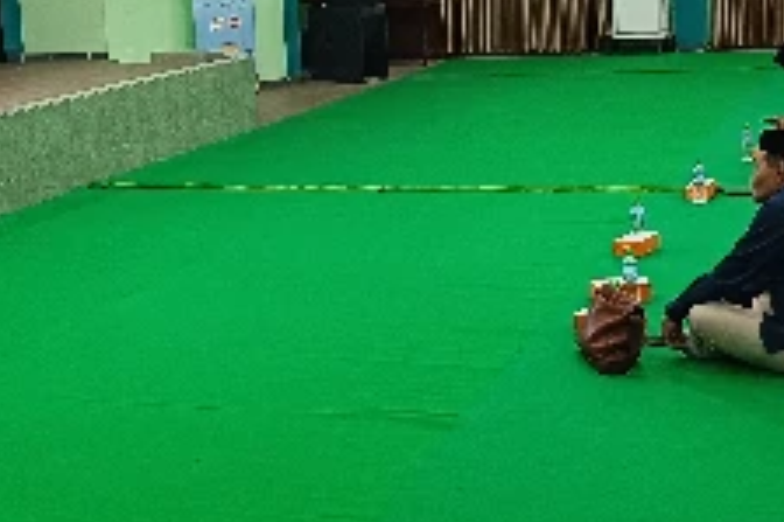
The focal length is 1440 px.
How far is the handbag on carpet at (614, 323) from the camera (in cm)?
440.2
